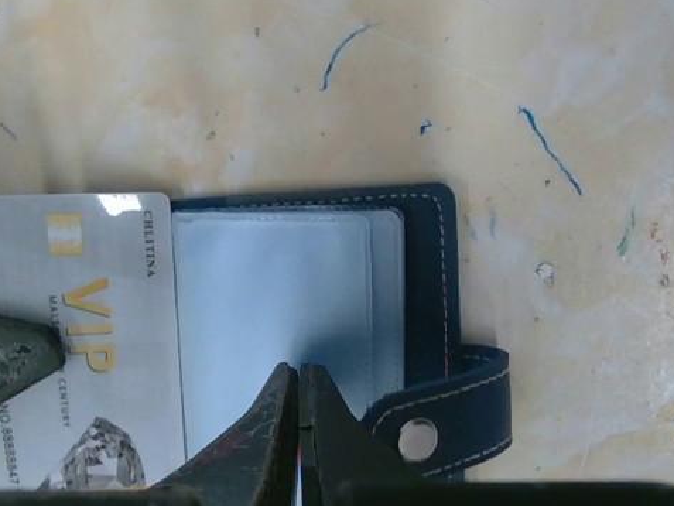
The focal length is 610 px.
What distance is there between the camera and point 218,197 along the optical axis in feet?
0.546

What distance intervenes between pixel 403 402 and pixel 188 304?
69 millimetres

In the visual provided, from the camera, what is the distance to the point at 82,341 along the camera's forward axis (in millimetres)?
166

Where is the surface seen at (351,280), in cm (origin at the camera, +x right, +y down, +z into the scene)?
(0.3, 0.7, 15.3)

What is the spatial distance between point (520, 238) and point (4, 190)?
0.151 m

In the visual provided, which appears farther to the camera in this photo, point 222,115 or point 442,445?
point 222,115

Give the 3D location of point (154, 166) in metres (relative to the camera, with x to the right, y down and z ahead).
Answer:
(-0.051, -0.024, 0.170)

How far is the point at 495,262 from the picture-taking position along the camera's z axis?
0.150 meters

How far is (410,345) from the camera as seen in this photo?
15.1cm

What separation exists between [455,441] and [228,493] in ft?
0.237

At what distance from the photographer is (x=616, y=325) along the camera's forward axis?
0.474ft

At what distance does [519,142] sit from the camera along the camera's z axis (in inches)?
5.72

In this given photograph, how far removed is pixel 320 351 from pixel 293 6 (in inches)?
3.42

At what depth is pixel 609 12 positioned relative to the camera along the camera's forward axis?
137mm

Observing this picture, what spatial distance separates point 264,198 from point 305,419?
72 millimetres

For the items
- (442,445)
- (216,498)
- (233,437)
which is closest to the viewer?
(216,498)

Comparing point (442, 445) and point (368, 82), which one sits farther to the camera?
point (368, 82)

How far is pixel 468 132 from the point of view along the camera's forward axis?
0.148 metres

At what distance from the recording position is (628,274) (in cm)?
14.2

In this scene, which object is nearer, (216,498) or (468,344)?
(216,498)

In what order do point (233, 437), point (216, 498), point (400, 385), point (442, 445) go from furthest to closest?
point (400, 385) → point (442, 445) → point (233, 437) → point (216, 498)

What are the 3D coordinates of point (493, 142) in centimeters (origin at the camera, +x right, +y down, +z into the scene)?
(3.7, -2.6, 14.7)

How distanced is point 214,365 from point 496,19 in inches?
4.39
